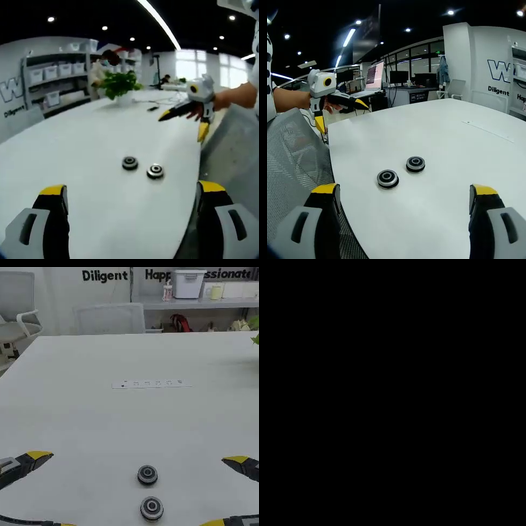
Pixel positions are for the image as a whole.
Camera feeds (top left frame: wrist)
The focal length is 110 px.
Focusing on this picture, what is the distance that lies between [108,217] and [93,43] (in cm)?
328.0

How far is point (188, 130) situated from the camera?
1.546 ft

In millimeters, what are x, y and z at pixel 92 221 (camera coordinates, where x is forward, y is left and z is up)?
(160, 72, -177)

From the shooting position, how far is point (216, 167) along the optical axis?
241mm

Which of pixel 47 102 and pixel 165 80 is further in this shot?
pixel 165 80

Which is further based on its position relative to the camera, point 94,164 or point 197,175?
point 94,164

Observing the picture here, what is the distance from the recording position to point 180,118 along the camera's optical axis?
0.612 meters

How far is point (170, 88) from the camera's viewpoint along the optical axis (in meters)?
3.390

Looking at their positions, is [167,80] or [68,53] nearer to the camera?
[68,53]

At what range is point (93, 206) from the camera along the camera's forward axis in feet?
0.638

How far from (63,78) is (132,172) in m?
2.567

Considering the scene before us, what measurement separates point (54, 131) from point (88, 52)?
244.2 cm

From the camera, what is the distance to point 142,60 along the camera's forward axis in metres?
4.487

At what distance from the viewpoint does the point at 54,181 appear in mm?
251

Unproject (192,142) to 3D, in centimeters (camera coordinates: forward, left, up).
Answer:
(38.5, -24.0, -4.7)

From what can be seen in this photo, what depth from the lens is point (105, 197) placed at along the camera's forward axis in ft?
0.716

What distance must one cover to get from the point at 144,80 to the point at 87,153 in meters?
4.956
